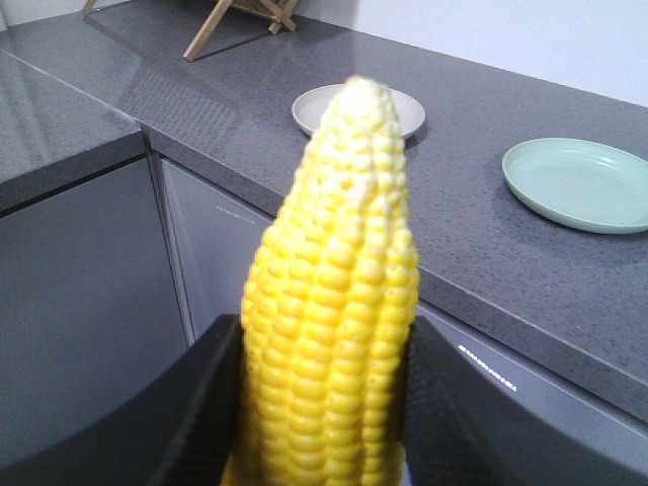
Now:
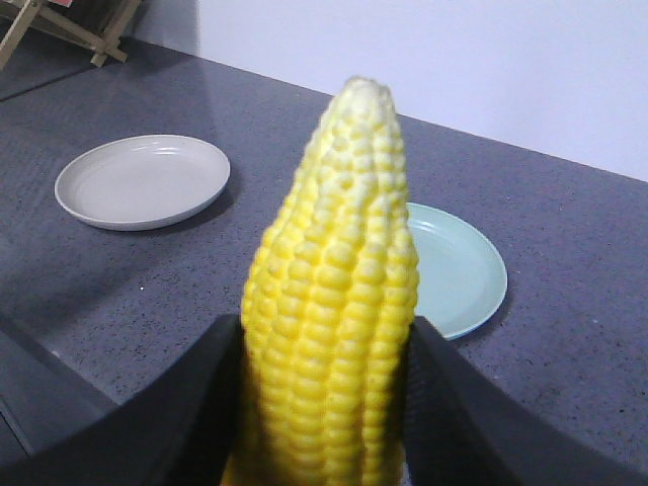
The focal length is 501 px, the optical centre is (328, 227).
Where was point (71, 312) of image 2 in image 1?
hidden
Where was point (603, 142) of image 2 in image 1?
out of view
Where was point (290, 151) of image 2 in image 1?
[457, 103]
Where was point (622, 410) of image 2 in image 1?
out of view
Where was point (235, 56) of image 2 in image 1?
[390, 28]
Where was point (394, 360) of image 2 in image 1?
moved
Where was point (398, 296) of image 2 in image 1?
moved
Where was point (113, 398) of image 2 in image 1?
hidden
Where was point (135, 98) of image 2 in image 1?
[312, 59]
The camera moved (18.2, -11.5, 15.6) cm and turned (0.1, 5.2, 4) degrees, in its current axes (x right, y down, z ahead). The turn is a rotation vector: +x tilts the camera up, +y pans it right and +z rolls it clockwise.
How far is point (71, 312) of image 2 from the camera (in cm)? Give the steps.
In image 1: hidden, so can't triangulate
Depth ≈ 48.7 cm
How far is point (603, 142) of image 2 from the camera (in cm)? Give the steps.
In image 1: out of view, so can't triangulate
Depth ≈ 68.0 cm
